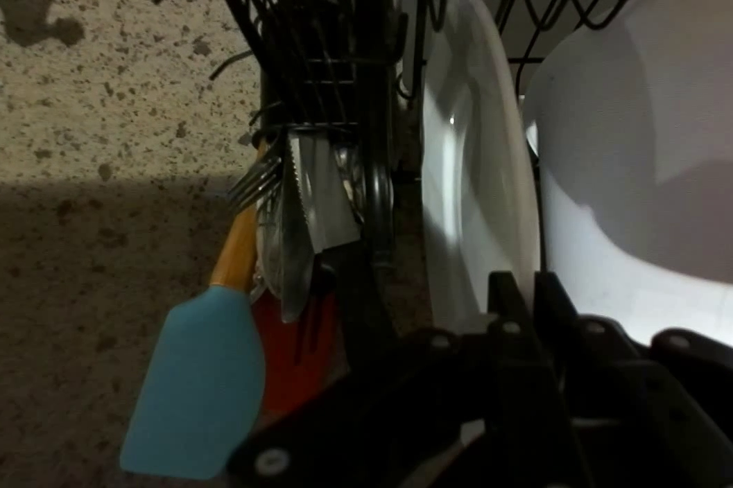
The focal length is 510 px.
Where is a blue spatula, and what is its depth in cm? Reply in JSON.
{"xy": [198, 403], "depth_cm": 25.7}
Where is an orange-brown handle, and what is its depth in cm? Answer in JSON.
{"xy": [235, 265], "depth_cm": 29.4}
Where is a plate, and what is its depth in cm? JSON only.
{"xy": [694, 105], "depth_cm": 17.0}
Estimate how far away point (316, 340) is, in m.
0.34
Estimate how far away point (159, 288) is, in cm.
38.2
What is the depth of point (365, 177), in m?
0.22
